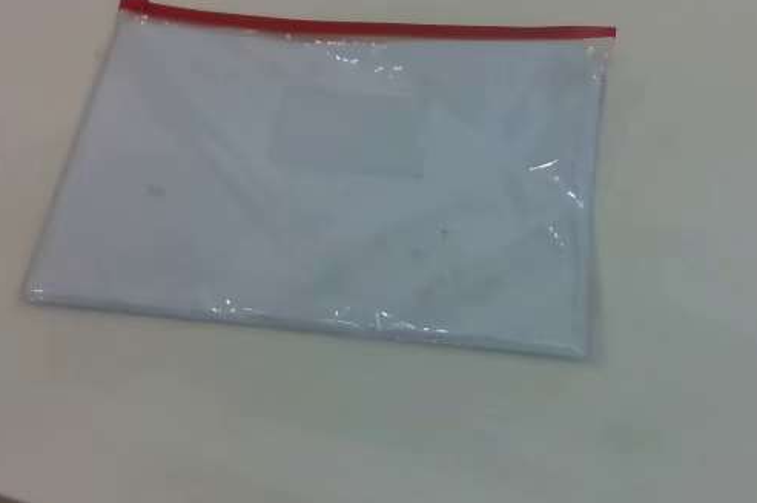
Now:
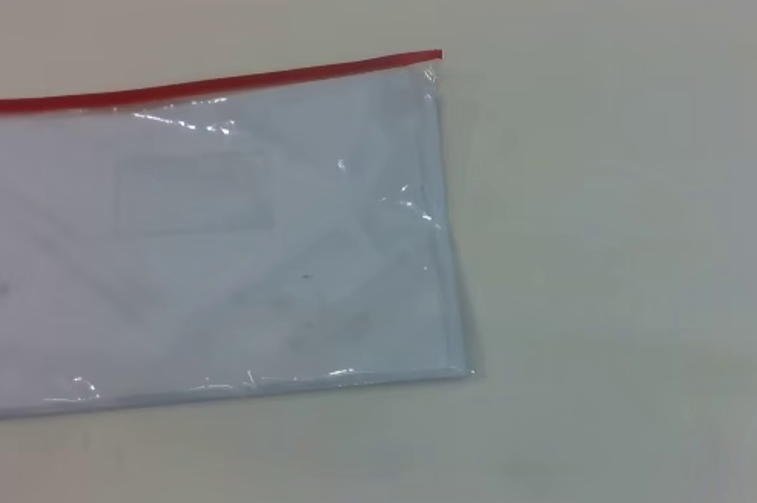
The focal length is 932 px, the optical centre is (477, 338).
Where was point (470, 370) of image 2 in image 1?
[589, 353]
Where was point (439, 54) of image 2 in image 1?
[613, 32]
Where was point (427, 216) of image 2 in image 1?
[572, 194]
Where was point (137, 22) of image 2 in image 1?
out of view
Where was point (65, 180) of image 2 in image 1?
[232, 97]
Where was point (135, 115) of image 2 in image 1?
[307, 46]
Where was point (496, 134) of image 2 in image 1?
[655, 123]
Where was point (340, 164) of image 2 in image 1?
[495, 128]
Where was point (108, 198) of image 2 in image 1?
[270, 122]
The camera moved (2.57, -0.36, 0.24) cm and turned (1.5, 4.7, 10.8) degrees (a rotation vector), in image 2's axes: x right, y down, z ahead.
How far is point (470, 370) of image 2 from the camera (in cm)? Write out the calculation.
Same point in image 1: (589, 353)
Lens distortion: small
With the camera's turn undone = (589, 353) rotated by (-1.5, -4.7, -10.8) degrees = (516, 363)
Parallax in x = 516 - 470 = 46 px
Pixels from centre = 516 - 477 = 39 px
Depth = (focal length · move right - pixels from centre · move ahead) / parallax = (932 · 2.57 - 39 · 0.24) / 46 = (2395.24 - 9.36) / 46 = 2385.88 / 46 = 51.9 cm
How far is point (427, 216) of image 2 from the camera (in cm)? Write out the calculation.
Same point in image 1: (572, 194)
Lens distortion: small
With the camera's turn undone = (572, 194) rotated by (-1.5, -4.7, -10.8) degrees = (469, 211)
Parallax in x = 469 - 427 = 42 px
Pixels from centre = 469 - 477 = -8 px
Depth = (focal length · move right - pixels from centre · move ahead) / parallax = (932 · 2.57 - (-8) · 0.24) / 42 = (2395.24 - (-1.92)) / 42 = 2397.16 / 42 = 57.1 cm
